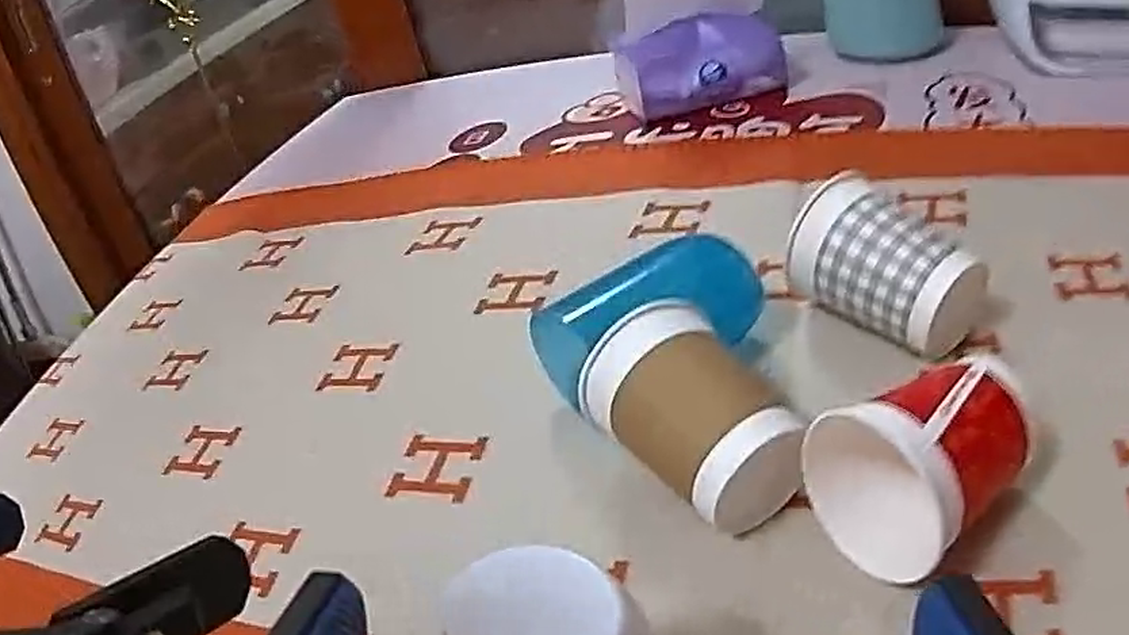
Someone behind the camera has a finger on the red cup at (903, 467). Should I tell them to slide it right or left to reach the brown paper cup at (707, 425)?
Left.
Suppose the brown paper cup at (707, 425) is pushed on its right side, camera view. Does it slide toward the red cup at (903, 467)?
No.
